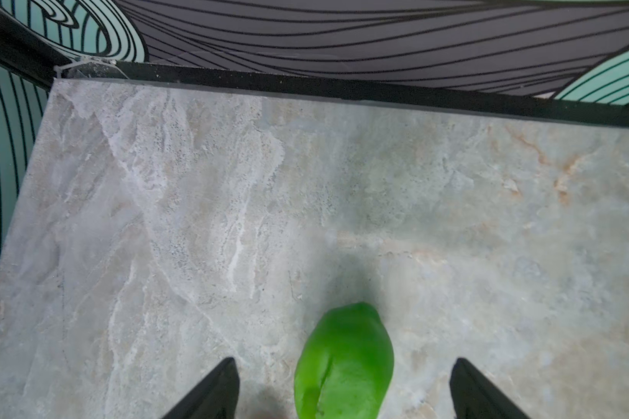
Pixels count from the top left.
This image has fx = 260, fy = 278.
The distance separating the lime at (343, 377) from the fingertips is 4 cm.
